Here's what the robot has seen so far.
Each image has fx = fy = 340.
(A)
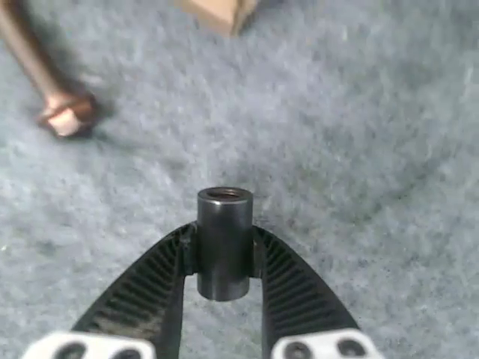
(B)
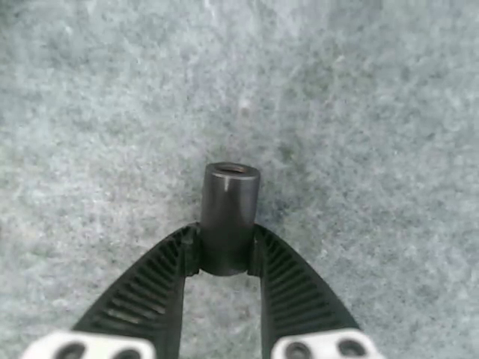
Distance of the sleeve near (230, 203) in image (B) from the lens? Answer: Around 10.7 cm
